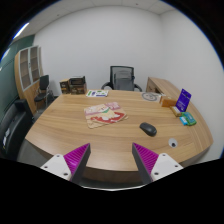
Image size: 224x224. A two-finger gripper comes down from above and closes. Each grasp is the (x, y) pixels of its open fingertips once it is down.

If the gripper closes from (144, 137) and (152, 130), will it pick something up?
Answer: No

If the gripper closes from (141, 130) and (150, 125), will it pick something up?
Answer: Yes

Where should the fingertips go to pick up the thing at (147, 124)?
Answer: [[145, 135], [157, 131]]

